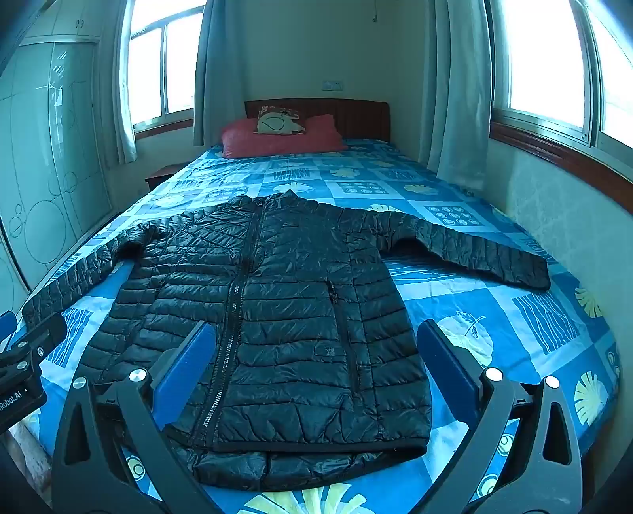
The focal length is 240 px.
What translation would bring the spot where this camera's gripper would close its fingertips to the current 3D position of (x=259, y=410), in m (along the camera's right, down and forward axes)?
(-0.061, 0.123, 0.077)

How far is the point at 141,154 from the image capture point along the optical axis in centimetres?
169.5

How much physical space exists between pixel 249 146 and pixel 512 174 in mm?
1438

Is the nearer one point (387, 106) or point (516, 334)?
point (516, 334)

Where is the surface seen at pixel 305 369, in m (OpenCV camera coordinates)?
(-0.015, 0.137, 0.266)

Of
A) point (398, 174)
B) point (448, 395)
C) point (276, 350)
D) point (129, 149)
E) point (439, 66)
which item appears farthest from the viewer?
point (129, 149)

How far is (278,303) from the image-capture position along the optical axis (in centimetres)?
36.2

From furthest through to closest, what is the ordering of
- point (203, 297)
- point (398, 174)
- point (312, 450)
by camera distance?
point (398, 174) → point (203, 297) → point (312, 450)

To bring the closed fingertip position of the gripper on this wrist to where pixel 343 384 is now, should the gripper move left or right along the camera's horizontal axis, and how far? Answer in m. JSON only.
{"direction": "right", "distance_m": 0.029}

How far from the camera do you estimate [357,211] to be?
2.135 feet

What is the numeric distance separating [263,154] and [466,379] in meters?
1.548

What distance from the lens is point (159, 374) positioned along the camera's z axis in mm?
64

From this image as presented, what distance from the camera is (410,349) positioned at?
283 millimetres

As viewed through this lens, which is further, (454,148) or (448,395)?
(454,148)

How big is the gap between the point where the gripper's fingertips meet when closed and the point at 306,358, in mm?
180

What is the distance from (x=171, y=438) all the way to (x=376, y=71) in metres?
2.293

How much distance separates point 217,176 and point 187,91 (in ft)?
4.661

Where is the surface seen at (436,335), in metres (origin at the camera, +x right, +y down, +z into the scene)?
(0.049, 0.034, 0.089)

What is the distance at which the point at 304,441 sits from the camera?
0.181m

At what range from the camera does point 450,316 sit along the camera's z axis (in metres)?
0.353

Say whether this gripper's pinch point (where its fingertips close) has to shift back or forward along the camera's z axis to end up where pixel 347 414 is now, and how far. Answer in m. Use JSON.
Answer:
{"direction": "forward", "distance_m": 0.087}

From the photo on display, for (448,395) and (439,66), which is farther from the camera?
(439,66)

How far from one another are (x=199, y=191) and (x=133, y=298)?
0.647 m

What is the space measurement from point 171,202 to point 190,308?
639 millimetres

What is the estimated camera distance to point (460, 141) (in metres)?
0.702

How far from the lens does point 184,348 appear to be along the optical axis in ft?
0.271

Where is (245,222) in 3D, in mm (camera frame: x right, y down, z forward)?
(-182, -80, 590)
